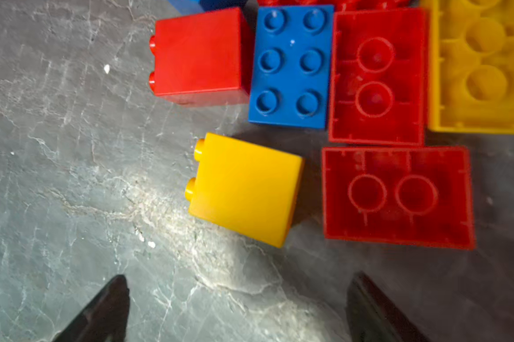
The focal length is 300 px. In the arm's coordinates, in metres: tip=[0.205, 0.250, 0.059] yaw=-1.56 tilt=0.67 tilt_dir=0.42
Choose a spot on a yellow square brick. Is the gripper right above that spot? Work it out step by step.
Yellow square brick: at (247, 188)
Spot straight below the gripper: (265, 258)
Gap right in the picture ≈ -0.001 m
Gap up in the picture ≈ 0.031 m
Picture right, in the arm's axes = (cos(yaw), sin(yaw)) = (cos(-1.56), sin(-1.56)) = (0.011, -1.000)
Picture up, in the arm's axes = (-sin(yaw), cos(yaw)) = (1.000, 0.011)
Move = gap right × picture right + gap up × picture up = -0.001 × (0.011, -1.000) + 0.031 × (1.000, 0.011) = (0.031, 0.001) m
Goal = tip + move = (0.205, 0.250) + (0.031, 0.001) = (0.236, 0.251) m
Length of the move = √(0.031² + 0.001²) = 0.031 m
Lined up (within 0.02 m)? 0.031 ≥ 0.02, so no
